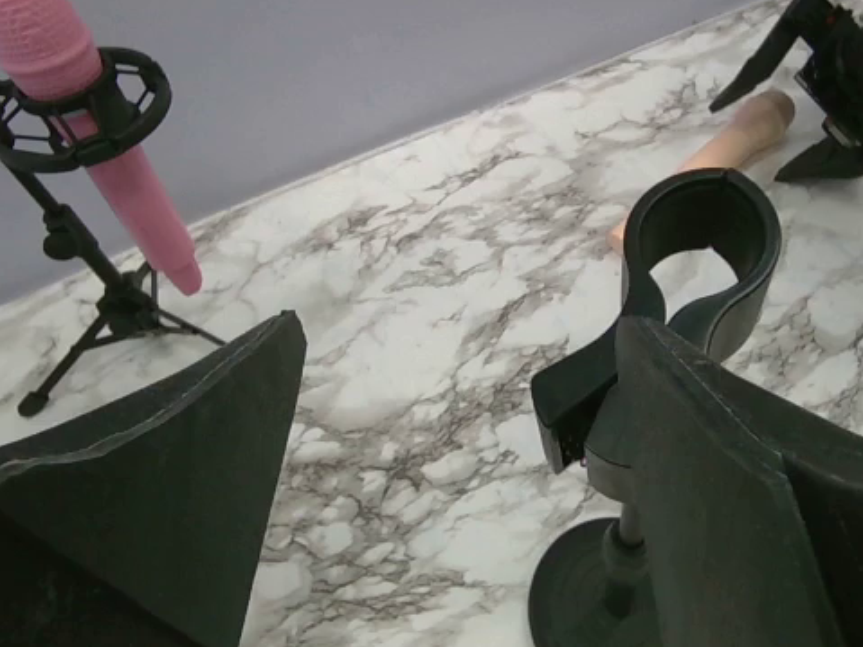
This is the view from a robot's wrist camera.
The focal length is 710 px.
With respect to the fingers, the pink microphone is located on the left.
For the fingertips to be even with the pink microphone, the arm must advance 21.4 centimeters.
